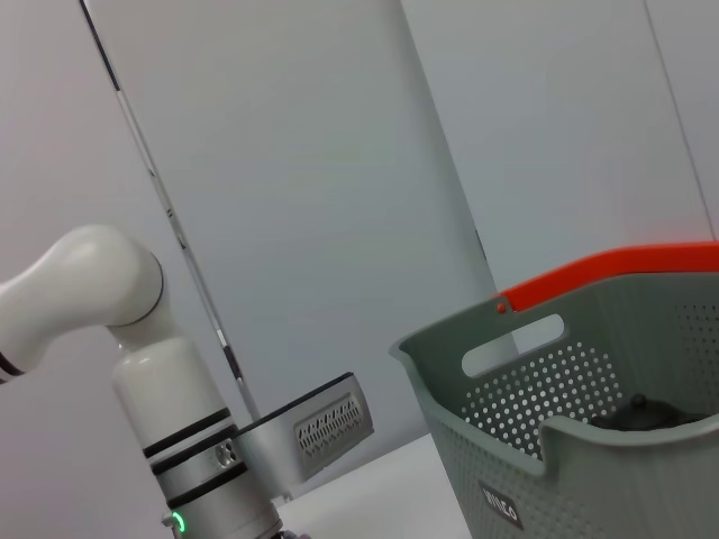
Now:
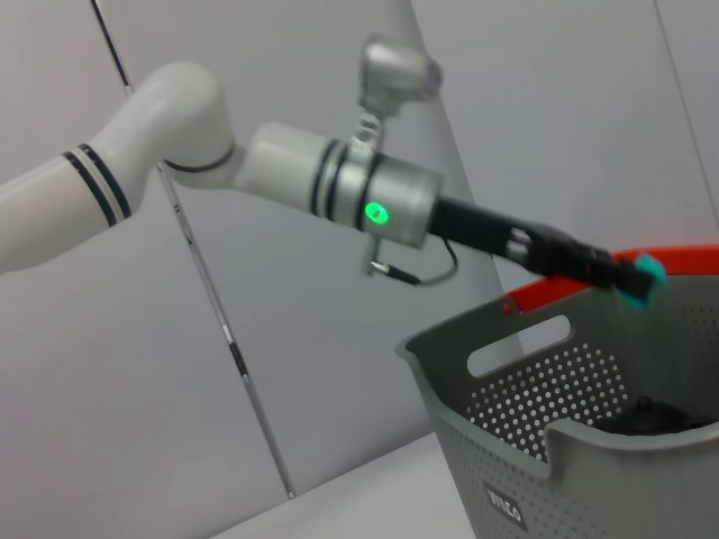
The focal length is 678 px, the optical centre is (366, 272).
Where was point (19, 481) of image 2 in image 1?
[12, 488]
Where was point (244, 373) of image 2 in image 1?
[238, 376]
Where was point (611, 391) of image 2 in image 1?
[606, 389]
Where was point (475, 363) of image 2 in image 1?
[470, 363]
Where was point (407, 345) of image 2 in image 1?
[401, 345]
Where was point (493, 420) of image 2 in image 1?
[488, 420]
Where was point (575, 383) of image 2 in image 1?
[570, 382]
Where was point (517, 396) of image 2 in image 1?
[512, 396]
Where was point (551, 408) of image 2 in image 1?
[546, 407]
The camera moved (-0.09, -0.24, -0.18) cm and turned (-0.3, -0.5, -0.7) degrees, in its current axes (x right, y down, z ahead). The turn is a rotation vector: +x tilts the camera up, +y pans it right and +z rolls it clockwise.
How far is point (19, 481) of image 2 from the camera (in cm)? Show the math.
Same point in image 1: (12, 488)
Lens distortion: small
Corrected for the turn = (12, 488) rotated by (0.3, 0.5, 0.7) degrees = (17, 479)
Disparity in x = 17 - 19 = -2 px, too small to triangulate
Depth ≈ 78.1 cm
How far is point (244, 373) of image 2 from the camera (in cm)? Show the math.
Same point in image 1: (238, 376)
Lens distortion: small
Corrected for the turn = (238, 376) rotated by (0.3, 0.5, 0.7) degrees = (243, 371)
Disparity in y = 371 - 373 = -2 px, too small to triangulate
Depth ≈ 83.5 cm
